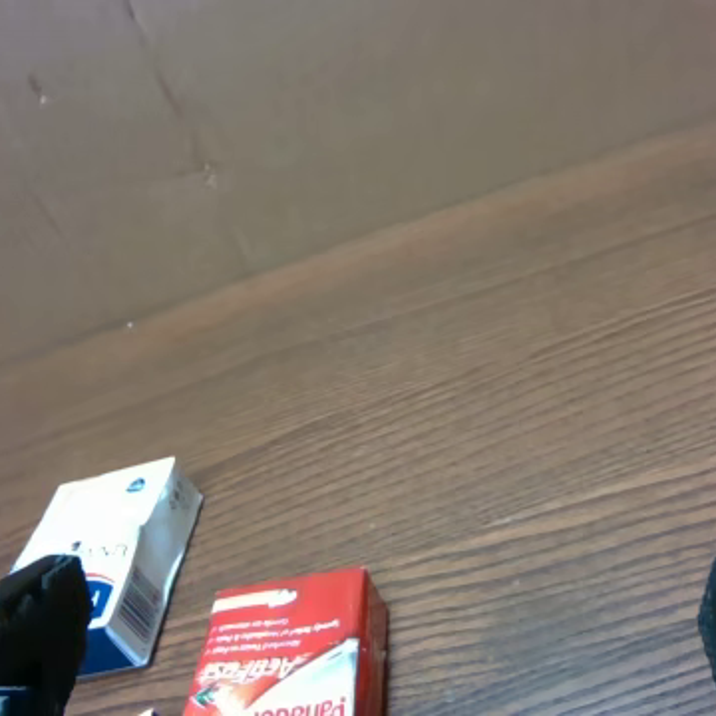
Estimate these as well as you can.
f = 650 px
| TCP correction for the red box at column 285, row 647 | Left by 4 centimeters / down by 13 centimeters. |
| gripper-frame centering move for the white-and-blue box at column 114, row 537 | Left by 14 centimeters / down by 14 centimeters. |
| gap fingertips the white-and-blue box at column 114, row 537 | 27 centimeters. |
